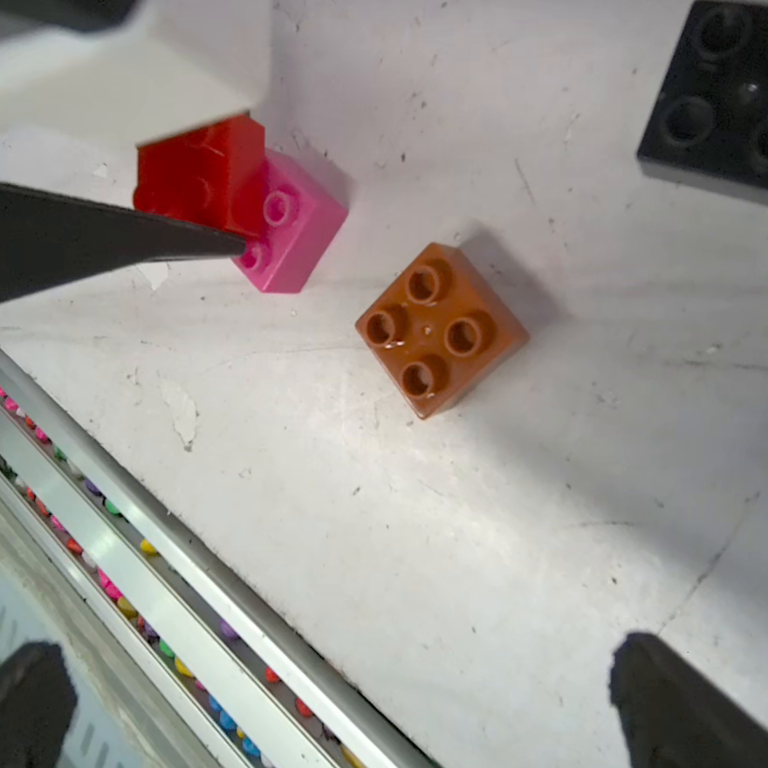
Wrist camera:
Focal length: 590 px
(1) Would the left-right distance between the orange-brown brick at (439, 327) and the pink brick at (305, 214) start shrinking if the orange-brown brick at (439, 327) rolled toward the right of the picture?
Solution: No.
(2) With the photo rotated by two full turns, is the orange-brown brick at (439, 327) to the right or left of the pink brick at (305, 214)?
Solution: Right.
